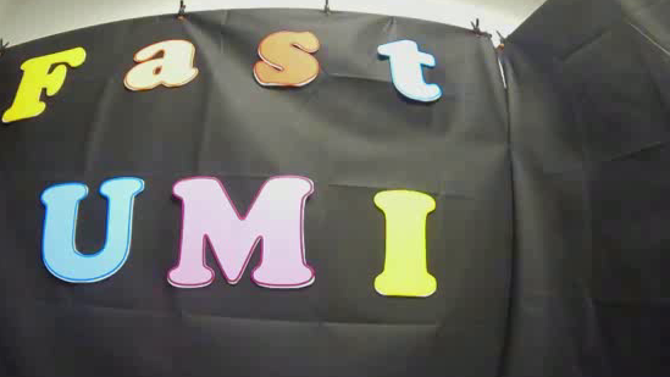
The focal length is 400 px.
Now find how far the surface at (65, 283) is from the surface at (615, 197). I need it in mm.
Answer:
around 1423mm
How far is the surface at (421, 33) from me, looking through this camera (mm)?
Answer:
around 1481mm
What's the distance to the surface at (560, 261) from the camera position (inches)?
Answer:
around 37.7in
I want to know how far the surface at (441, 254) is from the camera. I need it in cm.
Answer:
around 100.8cm
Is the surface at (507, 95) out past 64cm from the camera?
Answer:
yes
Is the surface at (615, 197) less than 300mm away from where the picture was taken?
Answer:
no
